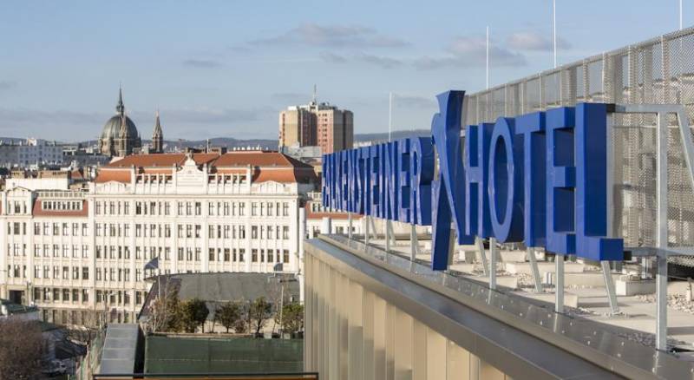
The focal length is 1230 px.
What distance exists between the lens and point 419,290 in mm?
16422

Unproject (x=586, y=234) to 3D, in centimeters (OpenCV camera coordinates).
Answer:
(204, 38, 1049)

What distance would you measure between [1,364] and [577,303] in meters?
62.9

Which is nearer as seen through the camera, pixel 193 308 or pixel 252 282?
pixel 193 308

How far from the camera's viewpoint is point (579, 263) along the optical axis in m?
18.1

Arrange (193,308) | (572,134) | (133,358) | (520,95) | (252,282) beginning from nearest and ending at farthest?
1. (572,134)
2. (520,95)
3. (133,358)
4. (193,308)
5. (252,282)

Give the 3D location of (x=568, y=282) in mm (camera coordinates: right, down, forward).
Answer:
(2838, 1183, 15797)

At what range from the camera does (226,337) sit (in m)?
50.9

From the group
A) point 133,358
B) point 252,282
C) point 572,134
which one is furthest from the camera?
point 252,282

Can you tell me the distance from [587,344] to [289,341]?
3365cm

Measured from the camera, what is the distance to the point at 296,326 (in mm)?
56469

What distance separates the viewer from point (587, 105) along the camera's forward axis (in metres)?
10.4

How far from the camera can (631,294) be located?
1461 cm

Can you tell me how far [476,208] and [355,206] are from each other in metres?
11.3

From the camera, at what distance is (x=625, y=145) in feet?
48.3

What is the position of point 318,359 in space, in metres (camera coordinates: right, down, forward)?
(-0.63, 3.76, 27.38)

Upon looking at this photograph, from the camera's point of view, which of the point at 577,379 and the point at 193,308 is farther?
the point at 193,308

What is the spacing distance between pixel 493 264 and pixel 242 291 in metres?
60.5

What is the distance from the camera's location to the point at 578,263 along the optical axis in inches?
715

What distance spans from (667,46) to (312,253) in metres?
16.8

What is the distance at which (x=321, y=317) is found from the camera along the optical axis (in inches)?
1056

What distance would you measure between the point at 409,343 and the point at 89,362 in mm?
31965

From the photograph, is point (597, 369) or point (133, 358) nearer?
point (597, 369)
